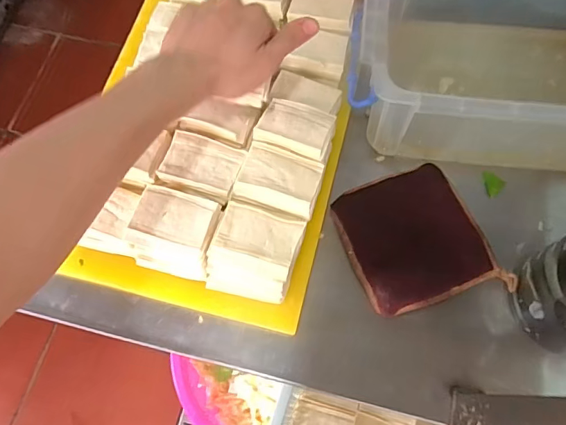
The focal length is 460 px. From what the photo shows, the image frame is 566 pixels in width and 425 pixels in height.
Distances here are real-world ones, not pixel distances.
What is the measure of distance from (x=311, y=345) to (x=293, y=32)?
0.976 ft

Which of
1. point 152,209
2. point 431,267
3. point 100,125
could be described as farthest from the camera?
point 431,267

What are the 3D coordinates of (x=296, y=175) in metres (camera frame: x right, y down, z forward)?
(0.013, -0.036, 0.443)

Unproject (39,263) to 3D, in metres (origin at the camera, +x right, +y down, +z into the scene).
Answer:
(-0.141, 0.030, 0.268)

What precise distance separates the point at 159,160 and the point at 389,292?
0.27 meters

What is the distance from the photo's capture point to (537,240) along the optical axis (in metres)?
0.49

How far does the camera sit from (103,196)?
30.6cm

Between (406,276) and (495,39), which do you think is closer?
(406,276)

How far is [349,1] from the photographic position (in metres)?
0.54

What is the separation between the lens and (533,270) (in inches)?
17.37

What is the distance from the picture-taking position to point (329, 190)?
0.52 metres

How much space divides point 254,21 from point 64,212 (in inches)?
8.61

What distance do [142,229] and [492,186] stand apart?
380mm

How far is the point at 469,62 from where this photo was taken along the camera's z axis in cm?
58.2

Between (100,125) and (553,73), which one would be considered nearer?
(100,125)

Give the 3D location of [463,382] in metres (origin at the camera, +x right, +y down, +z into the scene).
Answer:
(0.176, 0.166, 0.451)

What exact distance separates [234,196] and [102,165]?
0.17 meters

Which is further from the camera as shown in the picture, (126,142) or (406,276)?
(406,276)

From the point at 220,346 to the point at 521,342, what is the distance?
0.30 meters

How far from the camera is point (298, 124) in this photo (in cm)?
46.5

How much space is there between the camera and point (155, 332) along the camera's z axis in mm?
481

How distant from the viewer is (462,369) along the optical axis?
45.4cm

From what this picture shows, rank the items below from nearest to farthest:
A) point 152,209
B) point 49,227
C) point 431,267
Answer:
point 49,227 → point 152,209 → point 431,267
